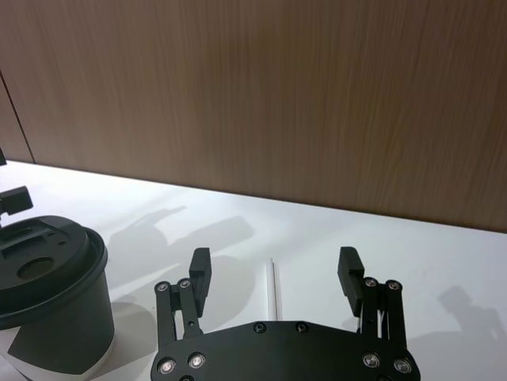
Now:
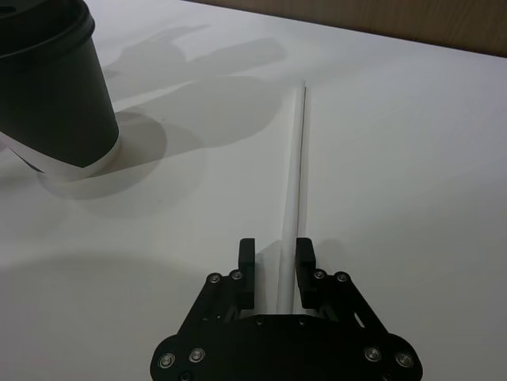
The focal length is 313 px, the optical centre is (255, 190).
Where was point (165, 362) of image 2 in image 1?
on the gripper
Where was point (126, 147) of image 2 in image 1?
[119, 341]
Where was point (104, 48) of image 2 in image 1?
hidden
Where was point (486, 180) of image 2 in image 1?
[432, 340]
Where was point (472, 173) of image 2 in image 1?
[420, 334]
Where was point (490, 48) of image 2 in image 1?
[409, 214]
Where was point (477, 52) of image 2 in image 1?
[400, 216]
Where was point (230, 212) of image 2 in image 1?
out of view
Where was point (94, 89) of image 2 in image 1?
[101, 305]
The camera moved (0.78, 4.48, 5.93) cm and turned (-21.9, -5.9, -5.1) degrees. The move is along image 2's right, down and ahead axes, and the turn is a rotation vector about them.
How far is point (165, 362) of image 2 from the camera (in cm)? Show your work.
Match in image 1: it moves with the camera, so can't triangulate
Depth ≈ 9.9 cm
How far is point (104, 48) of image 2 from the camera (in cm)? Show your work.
Match in image 1: hidden, so can't triangulate
Depth ≈ 34.4 cm
